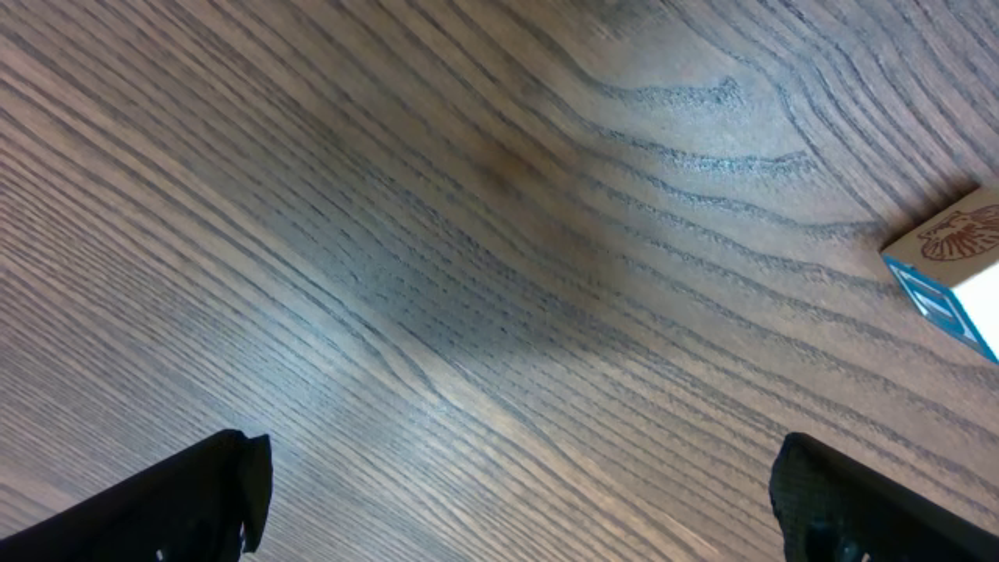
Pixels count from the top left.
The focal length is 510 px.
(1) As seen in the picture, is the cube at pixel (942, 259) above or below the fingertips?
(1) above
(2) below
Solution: 1
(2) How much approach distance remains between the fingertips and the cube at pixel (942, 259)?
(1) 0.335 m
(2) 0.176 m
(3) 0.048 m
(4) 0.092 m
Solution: 3
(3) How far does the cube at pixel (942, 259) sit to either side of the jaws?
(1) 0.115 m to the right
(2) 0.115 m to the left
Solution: 1
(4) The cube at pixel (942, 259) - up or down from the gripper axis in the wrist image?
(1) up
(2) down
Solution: 1
